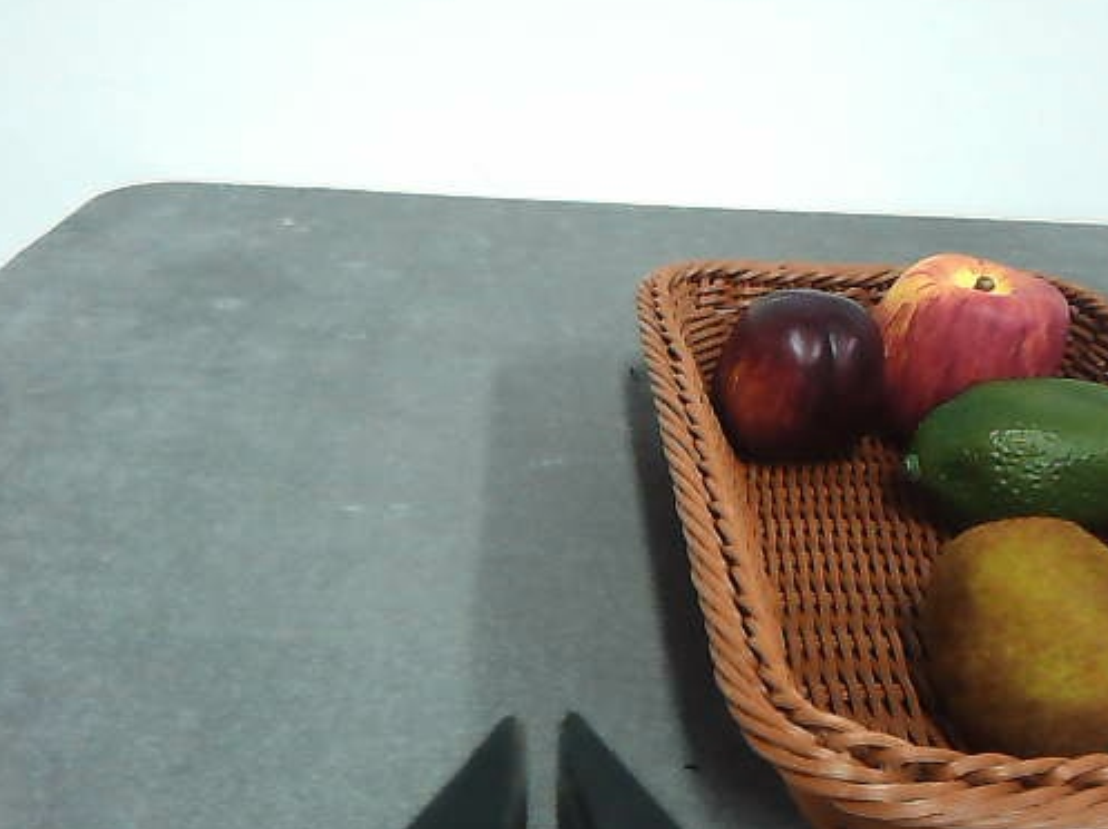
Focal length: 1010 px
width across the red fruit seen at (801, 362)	61 mm
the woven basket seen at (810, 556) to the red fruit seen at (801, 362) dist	72 mm
